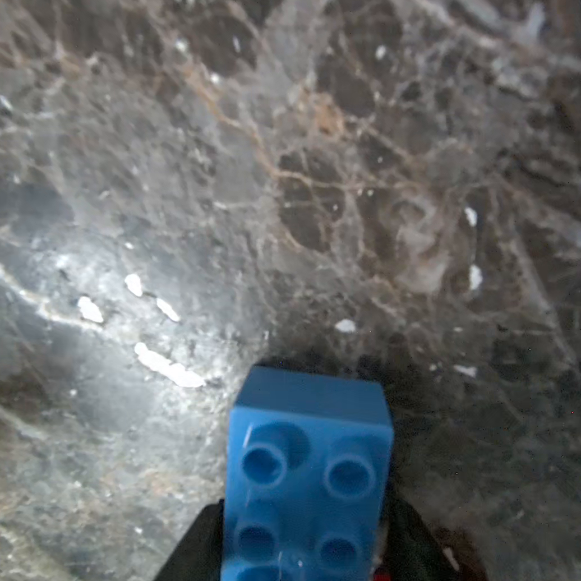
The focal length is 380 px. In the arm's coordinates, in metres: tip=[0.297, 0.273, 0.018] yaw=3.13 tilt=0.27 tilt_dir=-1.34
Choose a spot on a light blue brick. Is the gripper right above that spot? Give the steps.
Light blue brick: pixel (307, 484)
Going straight down, the gripper lands at: (302, 521)
Offset right in the picture ≈ 0.001 m
Offset up in the picture ≈ 0.018 m
Picture right, in the arm's axes = (cos(yaw), sin(yaw)) = (cos(3.13), sin(3.13)) = (-1.000, 0.012)
Picture up, in the arm's axes = (-sin(yaw), cos(yaw)) = (-0.012, -1.000)
Move = offset right × picture right + offset up × picture up = 0.001 × (-1.000, 0.012) + 0.018 × (-0.012, -1.000) = (-0.001, -0.018) m
Target = tip + move = (0.297, 0.273) + (-0.001, -0.018) = (0.296, 0.255) m
Distance to move = √((-0.001)² + (-0.018)²) = 0.018 m
Lined up (within 0.02 m)? 0.018 < 0.02, so yes
